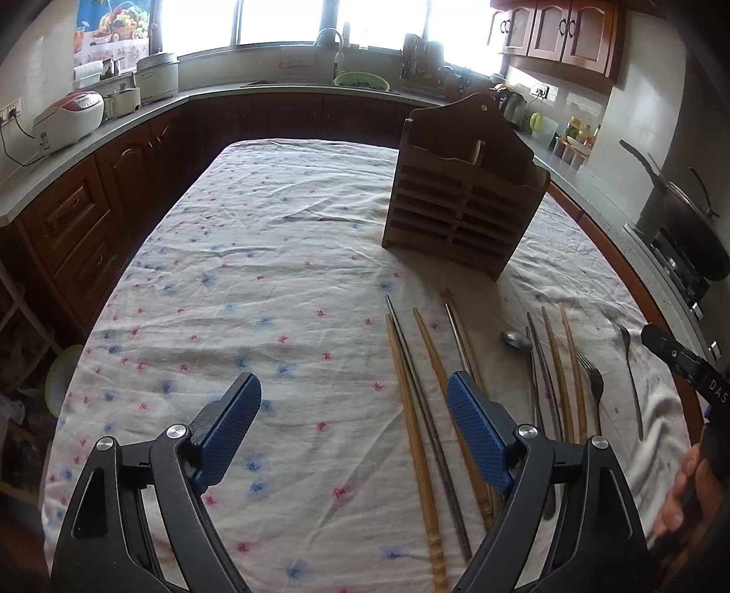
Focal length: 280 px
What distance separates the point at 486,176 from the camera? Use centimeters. 22 cm
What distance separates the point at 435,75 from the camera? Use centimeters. 123 cm
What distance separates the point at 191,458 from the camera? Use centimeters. 6 cm
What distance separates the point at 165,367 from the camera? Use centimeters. 18 cm
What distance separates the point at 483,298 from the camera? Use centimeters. 27 cm
